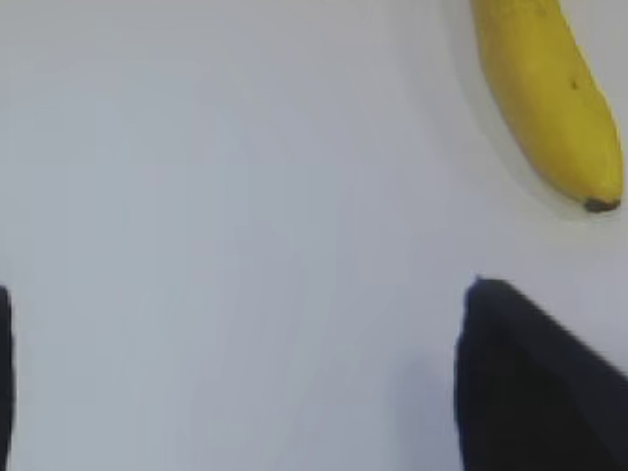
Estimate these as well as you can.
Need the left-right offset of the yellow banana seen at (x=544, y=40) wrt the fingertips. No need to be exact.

5 inches right

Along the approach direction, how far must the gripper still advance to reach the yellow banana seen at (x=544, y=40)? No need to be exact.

roughly 11 inches

